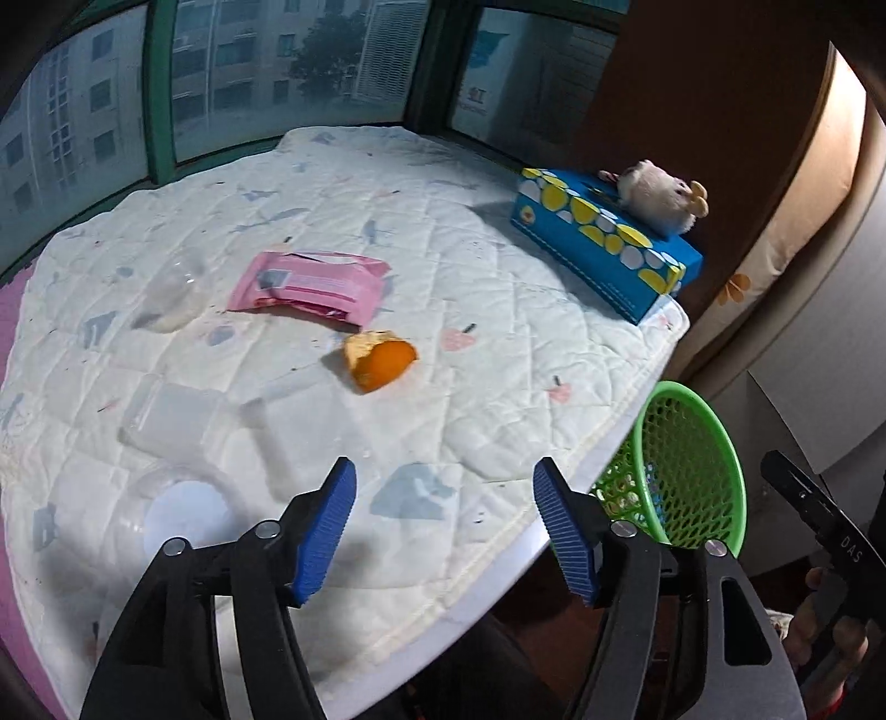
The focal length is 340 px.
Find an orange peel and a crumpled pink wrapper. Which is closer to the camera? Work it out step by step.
Orange peel: at (380, 358), depth ~ 21.8 cm
Crumpled pink wrapper: at (310, 286), depth ~ 24.8 cm
Comparison: 21.8 < 24.8
Answer: orange peel
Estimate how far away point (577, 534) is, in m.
0.08
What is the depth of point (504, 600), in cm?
63.9
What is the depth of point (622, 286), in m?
0.33
